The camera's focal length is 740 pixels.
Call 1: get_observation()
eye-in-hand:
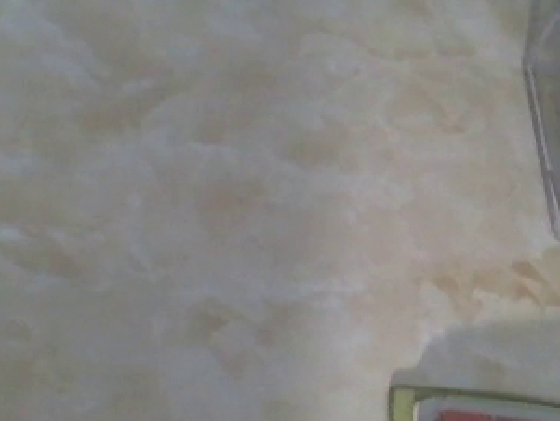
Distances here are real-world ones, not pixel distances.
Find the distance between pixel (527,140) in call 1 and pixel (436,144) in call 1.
4.5 cm
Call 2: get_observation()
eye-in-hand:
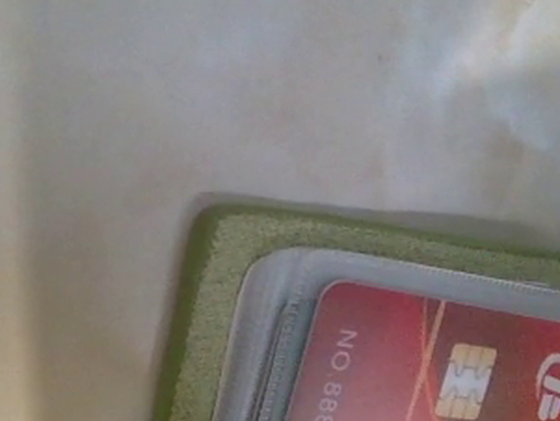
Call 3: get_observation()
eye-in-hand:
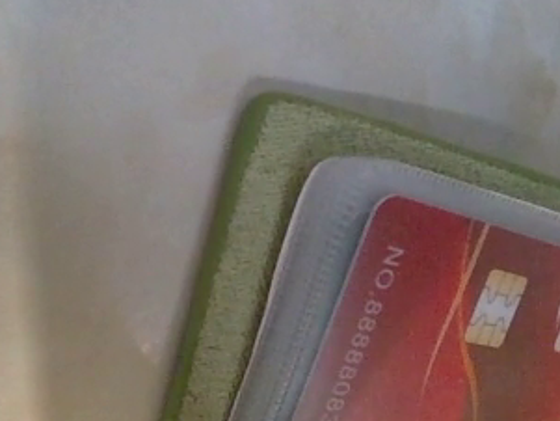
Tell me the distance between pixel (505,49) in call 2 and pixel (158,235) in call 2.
6.2 cm
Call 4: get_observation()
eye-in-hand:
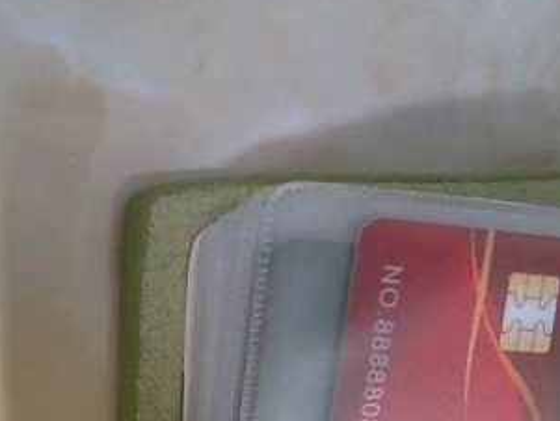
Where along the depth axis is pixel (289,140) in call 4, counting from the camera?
9.7 cm
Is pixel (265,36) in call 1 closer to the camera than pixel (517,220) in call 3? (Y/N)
N
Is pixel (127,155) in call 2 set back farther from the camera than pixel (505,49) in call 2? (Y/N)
N
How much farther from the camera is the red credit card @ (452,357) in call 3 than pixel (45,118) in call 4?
3.3 cm
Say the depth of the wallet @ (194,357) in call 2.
8.7 cm
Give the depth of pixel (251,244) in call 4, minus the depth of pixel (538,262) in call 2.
-3.9 cm
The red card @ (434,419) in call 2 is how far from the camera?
10.4 cm
